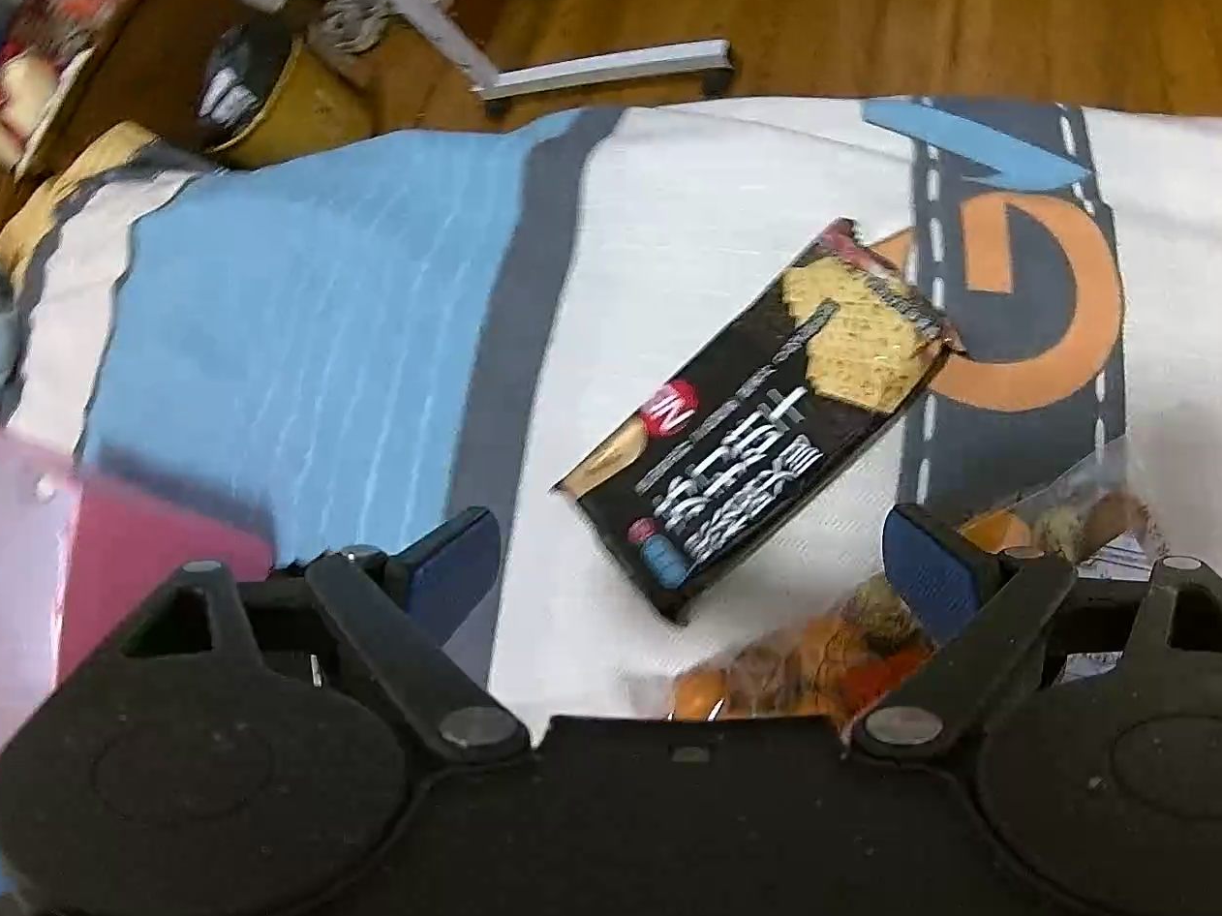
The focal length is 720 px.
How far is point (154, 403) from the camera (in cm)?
38.8
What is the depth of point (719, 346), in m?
0.209
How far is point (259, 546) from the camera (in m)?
0.281
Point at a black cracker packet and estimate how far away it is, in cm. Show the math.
Position in the image: (814, 367)
Opposite edges: (614, 557), (904, 281)
Apparent size = sqrt((904 - 614)^2 + (557 - 281)^2) = 400 px
True size ≈ 11.2 cm
Distance from the camera = focal length * true size / apparent size = 720 * 11.2 / 400 = 20.2 cm
